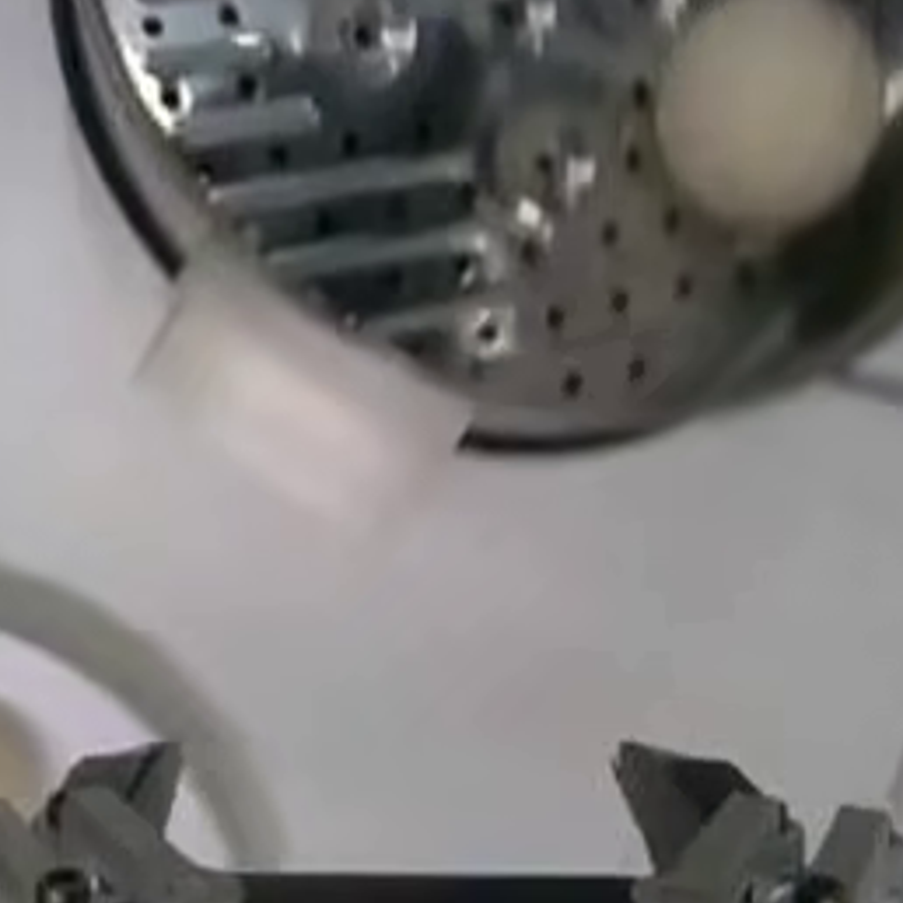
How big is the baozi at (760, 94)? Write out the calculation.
Real size ≈ 7.5 cm
Edges: (698, 15), (840, 197)
Size in the image = sqrt((840 - 698)^2 + (197 - 15)^2) = 231 px
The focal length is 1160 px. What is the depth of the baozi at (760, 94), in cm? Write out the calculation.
Distance from the camera = focal length * real size / size in the image = 1160 * 7.5 / 231 = 37.7 cm
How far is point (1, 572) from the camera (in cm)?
47.2
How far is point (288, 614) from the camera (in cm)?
49.7
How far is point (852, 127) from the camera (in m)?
0.359
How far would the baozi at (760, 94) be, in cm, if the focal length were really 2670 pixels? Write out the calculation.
Distance from the camera = focal length * real size / size in the image = 2670 * 7.5 / 231 = 86.7 cm
